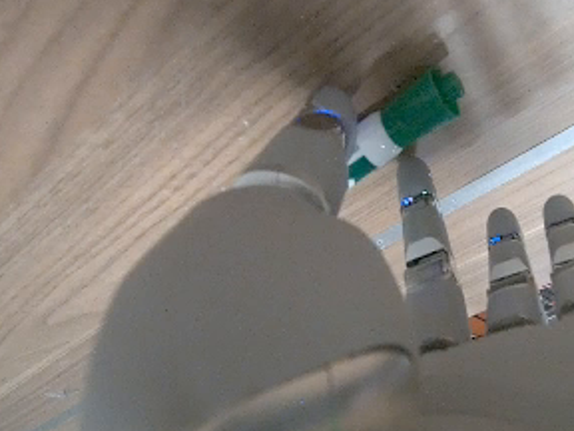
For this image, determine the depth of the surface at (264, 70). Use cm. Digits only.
14.2
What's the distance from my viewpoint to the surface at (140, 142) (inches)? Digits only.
6.5
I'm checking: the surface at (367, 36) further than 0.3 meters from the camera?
no
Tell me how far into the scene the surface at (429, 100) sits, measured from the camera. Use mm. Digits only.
138
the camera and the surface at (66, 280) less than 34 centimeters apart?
yes
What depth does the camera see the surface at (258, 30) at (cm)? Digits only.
12.9
